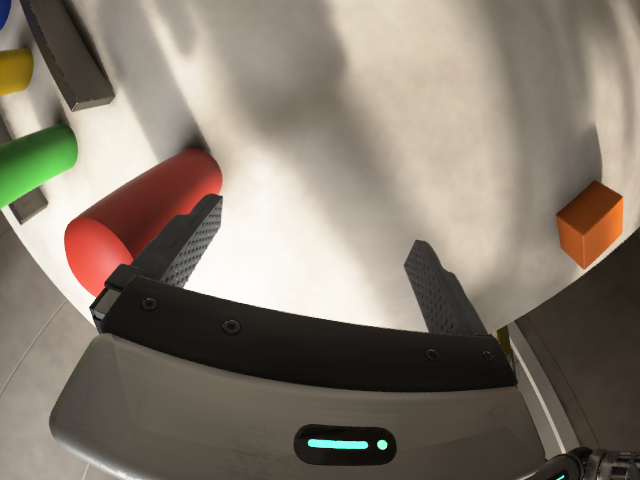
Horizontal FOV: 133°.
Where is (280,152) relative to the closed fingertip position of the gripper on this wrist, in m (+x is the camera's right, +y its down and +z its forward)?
(-0.031, -0.064, 0.054)

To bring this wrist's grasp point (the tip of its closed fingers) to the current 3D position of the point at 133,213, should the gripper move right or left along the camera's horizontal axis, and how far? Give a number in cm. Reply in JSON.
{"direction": "left", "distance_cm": 8.8}

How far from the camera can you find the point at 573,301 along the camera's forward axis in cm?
104.2

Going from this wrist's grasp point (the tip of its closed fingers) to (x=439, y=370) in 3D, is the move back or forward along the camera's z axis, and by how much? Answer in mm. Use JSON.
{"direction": "back", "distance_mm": 94}

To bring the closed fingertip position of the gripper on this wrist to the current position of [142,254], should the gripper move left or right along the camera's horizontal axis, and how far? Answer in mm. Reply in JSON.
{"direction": "left", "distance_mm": 64}

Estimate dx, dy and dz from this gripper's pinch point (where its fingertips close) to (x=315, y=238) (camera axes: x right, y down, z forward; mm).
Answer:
(-4, 3, 93)

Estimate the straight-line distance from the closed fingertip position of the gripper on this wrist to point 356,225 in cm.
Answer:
9.3

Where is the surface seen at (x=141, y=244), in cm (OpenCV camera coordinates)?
(-8.2, 0.2, 10.8)

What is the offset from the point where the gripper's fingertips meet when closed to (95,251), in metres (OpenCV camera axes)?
(-0.099, 0.009, -0.060)

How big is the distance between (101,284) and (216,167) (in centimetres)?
13.2

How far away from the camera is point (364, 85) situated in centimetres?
18.0

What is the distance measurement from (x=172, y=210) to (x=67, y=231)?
0.061 meters

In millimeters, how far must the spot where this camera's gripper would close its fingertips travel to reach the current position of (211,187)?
97

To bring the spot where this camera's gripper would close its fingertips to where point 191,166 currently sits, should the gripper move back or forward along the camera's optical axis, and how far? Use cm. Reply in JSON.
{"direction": "forward", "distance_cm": 2.1}

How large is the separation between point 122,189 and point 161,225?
0.103 feet

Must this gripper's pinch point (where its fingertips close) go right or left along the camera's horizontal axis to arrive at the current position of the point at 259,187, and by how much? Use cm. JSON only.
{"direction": "left", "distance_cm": 5.0}

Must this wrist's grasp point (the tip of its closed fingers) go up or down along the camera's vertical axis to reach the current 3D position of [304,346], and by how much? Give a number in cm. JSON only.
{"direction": "down", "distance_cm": 2.8}

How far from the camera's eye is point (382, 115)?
0.627 ft

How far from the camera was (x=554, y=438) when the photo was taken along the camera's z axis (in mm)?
1207

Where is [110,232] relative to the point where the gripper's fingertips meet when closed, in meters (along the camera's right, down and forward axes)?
(-0.089, 0.001, -0.059)
